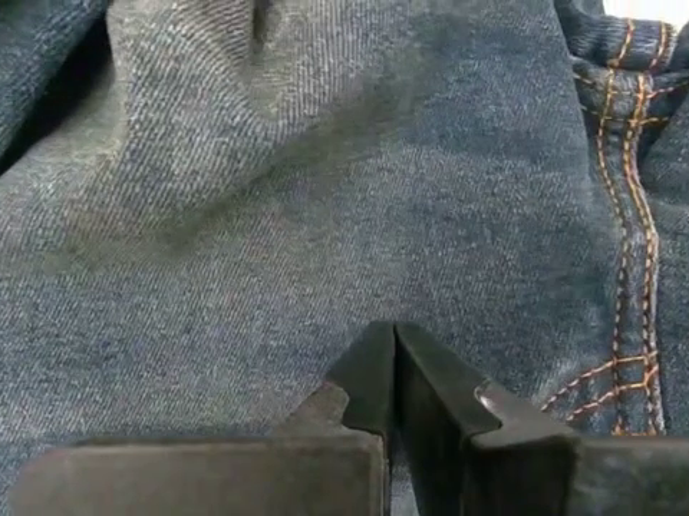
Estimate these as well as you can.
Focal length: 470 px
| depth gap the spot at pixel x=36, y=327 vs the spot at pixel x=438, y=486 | 4 cm. |
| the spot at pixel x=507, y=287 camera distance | 12 cm. |
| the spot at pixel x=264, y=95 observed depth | 11 cm. |
